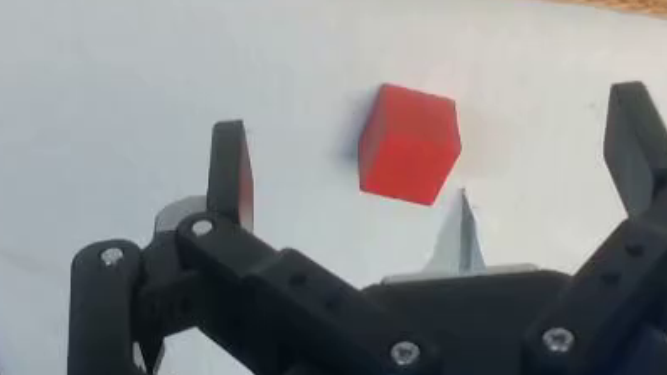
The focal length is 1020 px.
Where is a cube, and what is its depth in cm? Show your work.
Position in the image: (409, 143)
Edges: (397, 197), (422, 93)
Size in the image = √((422 − 397)² + (197 − 93)²) = 107 px
Real size ≈ 6.7 cm
Distance from the camera = focal length × real size ÷ size in the image = 1020 × 6.7 ÷ 107 = 63.9 cm
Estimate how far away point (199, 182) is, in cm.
69.6
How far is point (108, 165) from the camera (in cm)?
68.8
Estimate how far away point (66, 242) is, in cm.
74.1
